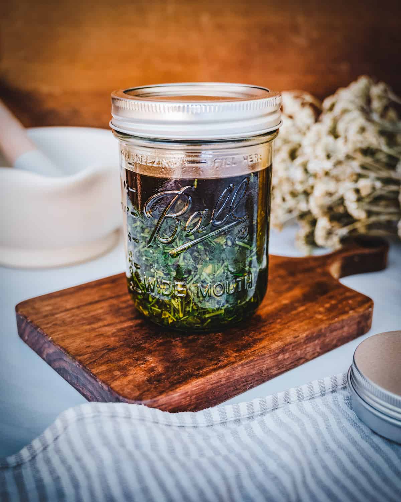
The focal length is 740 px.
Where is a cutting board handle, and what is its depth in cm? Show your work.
Pixel: (358, 256)
Opposite edges: (326, 266), (388, 247)
Size in the image = √((388 - 326)² + (266 - 247)²) = 65 px
True size ≈ 4.5 cm
Distance from the camera = focal length · true size / size in the image = 740 · 4.5 / 65 = 51.2 cm
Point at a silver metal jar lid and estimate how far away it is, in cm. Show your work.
Pixel: (195, 110)
Opposite edges: (111, 112), (278, 110)
Size in the image = √((278 - 111)² + (112 - 110)²) = 167 px
True size ≈ 8.3 cm
Distance from the camera = focal length · true size / size in the image = 740 · 8.3 / 167 = 36.8 cm
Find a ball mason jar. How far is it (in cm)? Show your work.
Pixel: (196, 199)
Opposite edges: (194, 85), (196, 330)
Size in the image = √((196 - 194)² + (330 - 85)²) = 245 px
True size ≈ 12.8 cm
Distance from the camera = focal length · true size / size in the image = 740 · 12.8 / 245 = 38.7 cm
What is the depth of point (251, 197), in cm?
39.3
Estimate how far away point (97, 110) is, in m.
0.673
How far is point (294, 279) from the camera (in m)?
0.483
